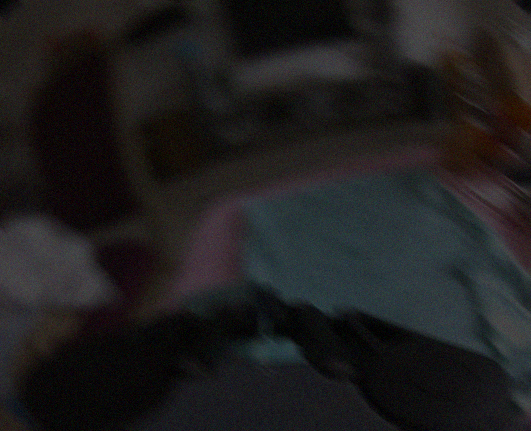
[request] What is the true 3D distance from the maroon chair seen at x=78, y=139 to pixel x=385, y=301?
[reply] 63.9 centimeters.
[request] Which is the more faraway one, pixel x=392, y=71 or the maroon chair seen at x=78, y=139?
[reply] Pixel x=392, y=71.
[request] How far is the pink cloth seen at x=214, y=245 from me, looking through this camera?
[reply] 44.6 centimeters.
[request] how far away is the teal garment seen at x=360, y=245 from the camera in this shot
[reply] 33.7 centimeters.
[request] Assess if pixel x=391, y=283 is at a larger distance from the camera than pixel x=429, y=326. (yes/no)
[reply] Yes.
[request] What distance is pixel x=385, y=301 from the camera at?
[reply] 24.6 centimeters.
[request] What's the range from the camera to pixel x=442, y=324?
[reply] 19.4 centimeters.
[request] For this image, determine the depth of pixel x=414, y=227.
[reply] 32.9 centimeters.
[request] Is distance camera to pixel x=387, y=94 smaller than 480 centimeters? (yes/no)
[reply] Yes.
